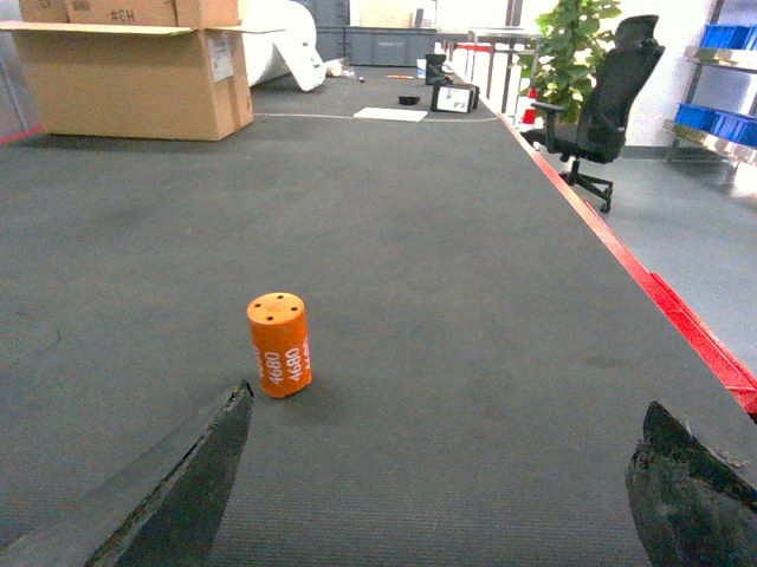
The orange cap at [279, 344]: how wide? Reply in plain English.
In reality, the orange cap at [279, 344] is 4.3cm wide.
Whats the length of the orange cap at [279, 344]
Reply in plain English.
Based on the photo, the length of the orange cap at [279, 344] is estimated at 8.7cm.
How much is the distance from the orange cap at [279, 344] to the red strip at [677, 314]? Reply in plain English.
The real-world distance between the orange cap at [279, 344] and the red strip at [677, 314] is approximately 45.6cm.
